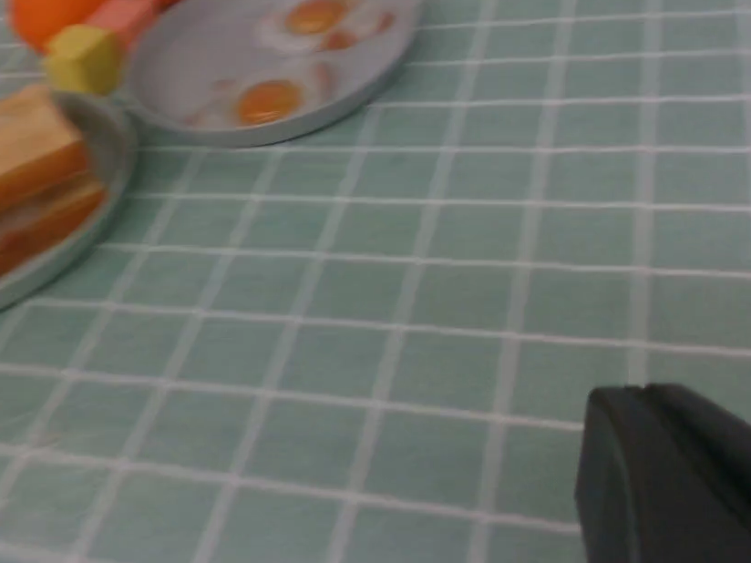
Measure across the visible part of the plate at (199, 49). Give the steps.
Actual size ≈ 18.5 cm
Edge pixels: (128, 94), (417, 15)
Size in pixels = sqrt((417 - 128)^2 + (94 - 15)^2) = 300 px
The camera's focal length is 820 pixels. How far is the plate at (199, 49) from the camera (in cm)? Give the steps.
Depth = focal length * actual size / size in pixels = 820 * 18.5 / 300 = 50.6 cm
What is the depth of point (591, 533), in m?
0.101
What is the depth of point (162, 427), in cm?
34.7
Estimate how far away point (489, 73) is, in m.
0.480
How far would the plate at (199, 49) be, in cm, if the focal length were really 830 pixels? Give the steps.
Depth = focal length * actual size / size in pixels = 830 * 18.5 / 300 = 51.2 cm
